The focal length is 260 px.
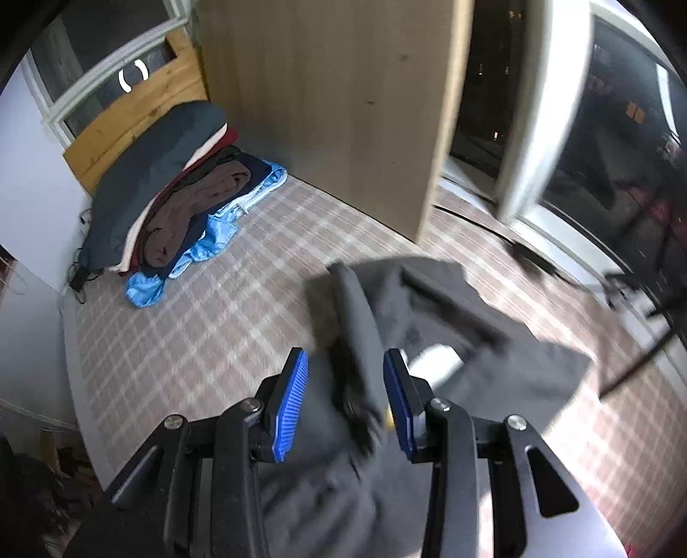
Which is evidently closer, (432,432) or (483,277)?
(432,432)

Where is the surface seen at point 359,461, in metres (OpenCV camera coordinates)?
(0.013, 0.155, 0.202)

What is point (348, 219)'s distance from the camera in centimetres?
34.6

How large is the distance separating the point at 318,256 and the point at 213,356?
7.06 inches

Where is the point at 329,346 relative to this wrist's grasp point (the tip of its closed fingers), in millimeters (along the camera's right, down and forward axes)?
(-18, 24, 143)

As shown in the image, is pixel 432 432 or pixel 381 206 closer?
pixel 432 432

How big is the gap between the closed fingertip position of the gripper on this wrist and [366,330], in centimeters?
9.9

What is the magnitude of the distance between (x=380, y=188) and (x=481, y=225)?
0.142 meters

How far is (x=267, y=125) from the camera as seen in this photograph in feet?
1.199

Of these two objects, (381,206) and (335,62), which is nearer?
(335,62)

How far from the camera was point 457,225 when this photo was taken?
0.315m

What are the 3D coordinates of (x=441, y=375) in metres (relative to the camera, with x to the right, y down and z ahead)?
(0.094, 0.085, 0.238)

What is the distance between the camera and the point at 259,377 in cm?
26.7

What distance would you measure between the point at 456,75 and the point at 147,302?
1.561 feet

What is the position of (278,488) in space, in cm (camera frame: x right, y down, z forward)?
(-6.6, 19.8, 20.2)

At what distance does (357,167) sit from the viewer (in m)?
0.303

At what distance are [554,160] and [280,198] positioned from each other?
39.9cm

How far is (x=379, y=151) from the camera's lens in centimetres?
26.3

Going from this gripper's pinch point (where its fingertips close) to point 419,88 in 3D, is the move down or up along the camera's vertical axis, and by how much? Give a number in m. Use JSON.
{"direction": "up", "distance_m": 0.211}

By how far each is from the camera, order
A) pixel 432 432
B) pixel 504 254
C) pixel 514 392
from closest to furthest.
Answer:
pixel 432 432, pixel 514 392, pixel 504 254

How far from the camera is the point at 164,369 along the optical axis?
28.4cm

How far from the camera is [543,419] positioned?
19.0 cm

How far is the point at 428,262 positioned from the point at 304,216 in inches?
7.29

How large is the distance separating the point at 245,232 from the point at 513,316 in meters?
0.370

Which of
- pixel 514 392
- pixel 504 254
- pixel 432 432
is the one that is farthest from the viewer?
pixel 504 254

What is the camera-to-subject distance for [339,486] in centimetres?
19.6

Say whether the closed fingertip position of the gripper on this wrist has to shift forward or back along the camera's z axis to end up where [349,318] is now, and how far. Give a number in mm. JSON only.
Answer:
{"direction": "forward", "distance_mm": 103}
